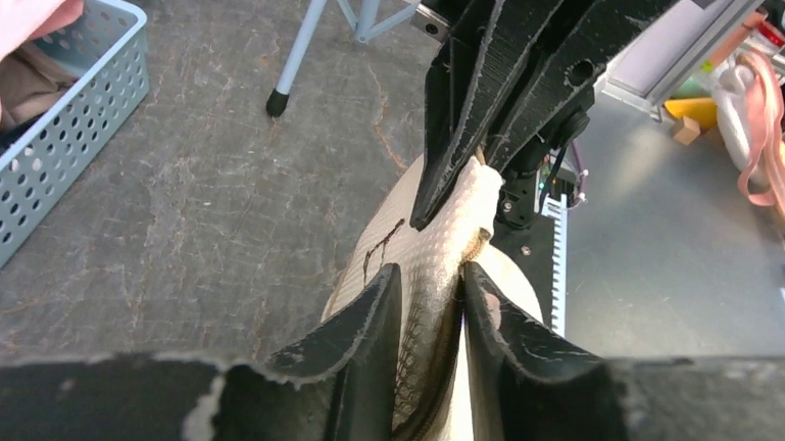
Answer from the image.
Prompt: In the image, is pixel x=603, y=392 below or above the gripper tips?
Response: below

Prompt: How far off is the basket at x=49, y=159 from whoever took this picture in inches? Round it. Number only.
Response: 12

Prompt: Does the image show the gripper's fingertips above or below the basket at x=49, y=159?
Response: below

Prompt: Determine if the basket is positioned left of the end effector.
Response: yes

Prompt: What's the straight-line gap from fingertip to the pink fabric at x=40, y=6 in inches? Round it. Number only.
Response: 16

